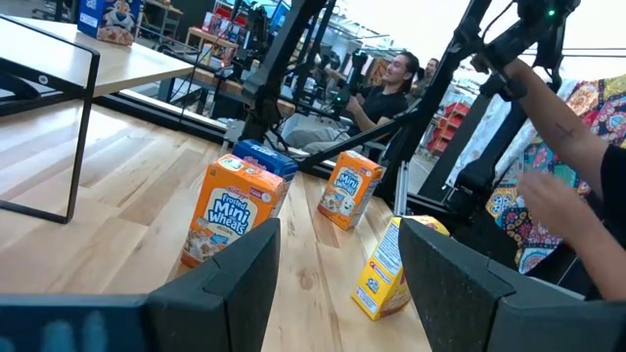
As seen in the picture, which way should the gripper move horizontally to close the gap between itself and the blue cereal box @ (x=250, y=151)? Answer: left
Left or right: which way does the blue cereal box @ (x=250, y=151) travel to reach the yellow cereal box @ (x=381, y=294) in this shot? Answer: right
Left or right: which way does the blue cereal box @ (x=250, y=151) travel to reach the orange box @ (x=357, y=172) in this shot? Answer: right
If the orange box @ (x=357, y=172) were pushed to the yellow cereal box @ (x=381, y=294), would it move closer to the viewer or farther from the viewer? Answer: closer
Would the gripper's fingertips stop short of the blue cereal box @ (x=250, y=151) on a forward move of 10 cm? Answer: yes
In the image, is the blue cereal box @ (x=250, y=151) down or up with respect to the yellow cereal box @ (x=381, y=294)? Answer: up
